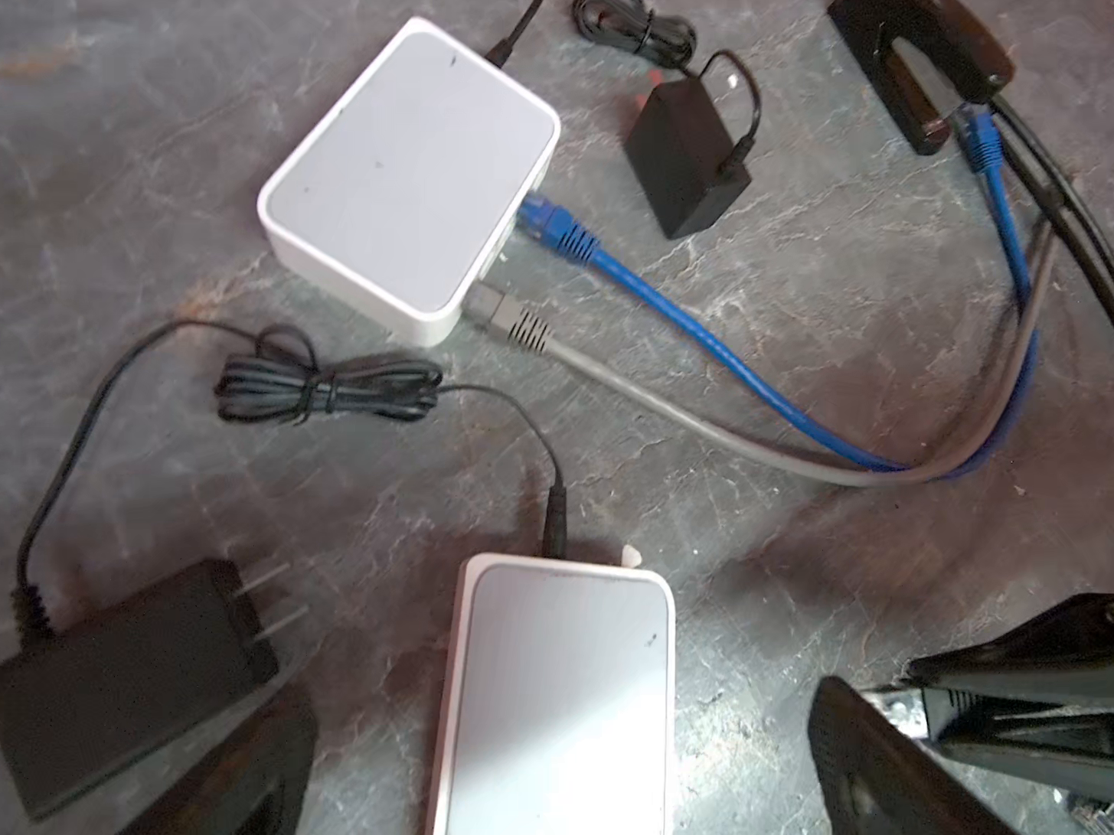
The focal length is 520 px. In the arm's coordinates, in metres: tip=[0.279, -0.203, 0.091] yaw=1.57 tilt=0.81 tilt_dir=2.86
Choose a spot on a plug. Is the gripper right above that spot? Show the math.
Plug: pixel (687, 161)
Going straight down, the gripper lands at: (497, 668)
Gap right in the picture: about 0.070 m
Gap up in the picture: about 0.174 m
Picture right, in the arm's axes = (cos(yaw), sin(yaw)) = (cos(1.57), sin(1.57)) = (0.001, 1.000)
Picture up, in the arm's axes = (-sin(yaw), cos(yaw)) = (-1.000, 0.001)
Move = gap right * picture right + gap up * picture up = 0.070 * (0.001, 1.000) + 0.174 * (-1.000, 0.001) = (-0.174, 0.070) m
Goal = tip + move = (0.279, -0.203) + (-0.174, 0.070) = (0.105, -0.133) m
Length of the move = sqrt((-0.174)^2 + 0.070^2) = 0.188 m
Lined up (within 0.02 m)? 0.188 >= 0.02, so no
